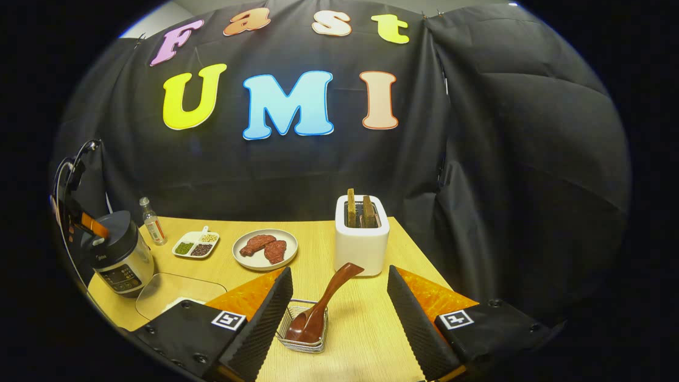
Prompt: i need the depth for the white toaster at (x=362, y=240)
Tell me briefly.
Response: Somewhere near 0.413 m.

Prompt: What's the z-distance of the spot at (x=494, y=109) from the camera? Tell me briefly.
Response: 0.552 m, roughly.

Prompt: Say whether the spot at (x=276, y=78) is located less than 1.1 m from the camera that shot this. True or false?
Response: true

